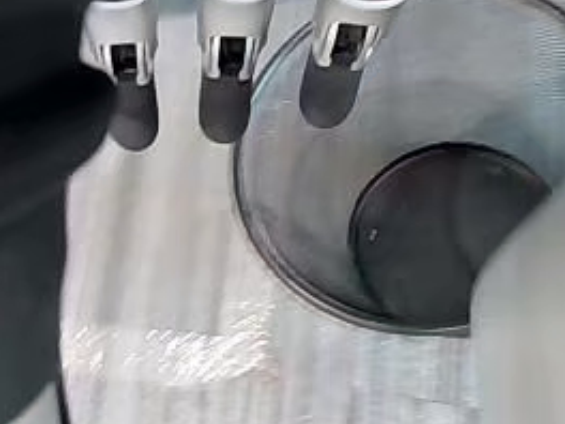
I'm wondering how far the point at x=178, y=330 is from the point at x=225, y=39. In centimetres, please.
56.5 cm
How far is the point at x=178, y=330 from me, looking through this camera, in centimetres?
67.4 cm
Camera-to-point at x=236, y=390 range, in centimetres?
64.3 cm
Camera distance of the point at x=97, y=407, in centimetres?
69.0 cm
